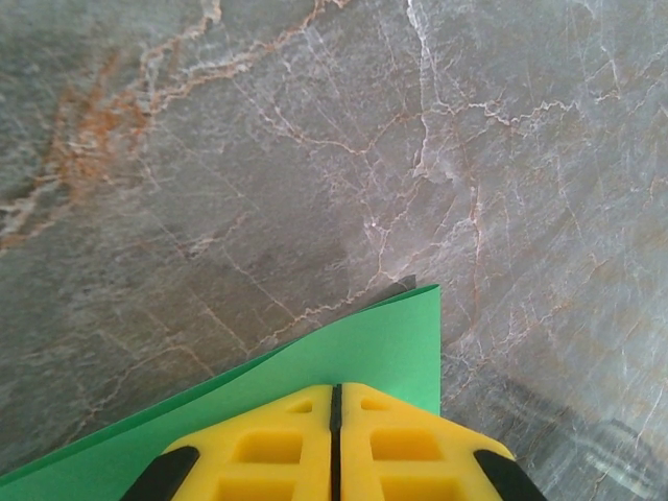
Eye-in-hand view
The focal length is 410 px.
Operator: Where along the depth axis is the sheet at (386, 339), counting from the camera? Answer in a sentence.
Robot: I'd say 9.4 centimeters.
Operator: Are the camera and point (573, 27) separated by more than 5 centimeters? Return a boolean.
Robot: True
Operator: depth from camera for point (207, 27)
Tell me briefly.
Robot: Maybe 6.1 centimeters.
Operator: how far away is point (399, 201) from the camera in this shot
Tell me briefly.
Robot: 9.0 centimeters, roughly.
